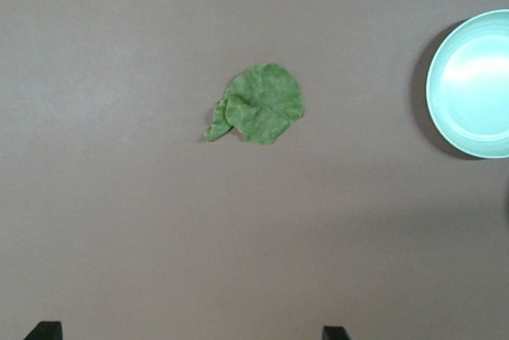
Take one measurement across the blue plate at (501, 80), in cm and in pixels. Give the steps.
Real span ~ 19.7 cm
Opposite edges: (501, 10), (501, 157)
Span in pixels = 157 - 10 = 147 px
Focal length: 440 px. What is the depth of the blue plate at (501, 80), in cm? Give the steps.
Distance from the camera = focal length * real span / span in pixels = 440 * 19.7 / 147 = 59.0 cm
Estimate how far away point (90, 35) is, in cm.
62.5
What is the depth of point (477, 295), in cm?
66.2
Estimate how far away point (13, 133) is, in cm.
64.9
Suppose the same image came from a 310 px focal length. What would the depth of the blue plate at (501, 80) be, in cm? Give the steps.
Distance from the camera = focal length * real span / span in pixels = 310 * 19.7 / 147 = 41.5 cm
